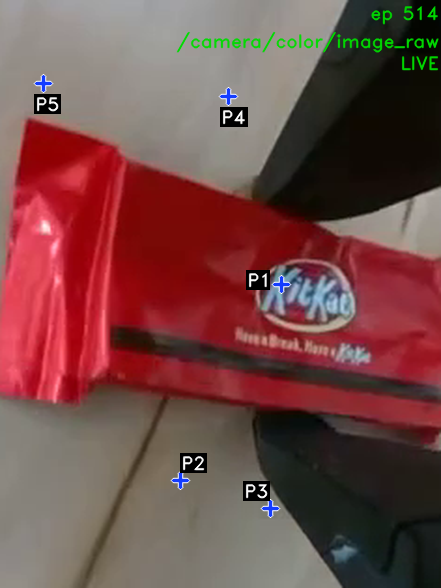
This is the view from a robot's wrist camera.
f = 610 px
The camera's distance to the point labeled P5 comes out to 8.9 cm.
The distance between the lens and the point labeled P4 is 10.7 cm.
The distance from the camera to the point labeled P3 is 10.0 cm.
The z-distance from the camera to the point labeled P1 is 9.5 cm.
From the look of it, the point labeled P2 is 9.2 cm from the camera.
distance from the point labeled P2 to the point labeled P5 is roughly 6.2 cm
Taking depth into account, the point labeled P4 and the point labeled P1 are 3.5 cm apart.
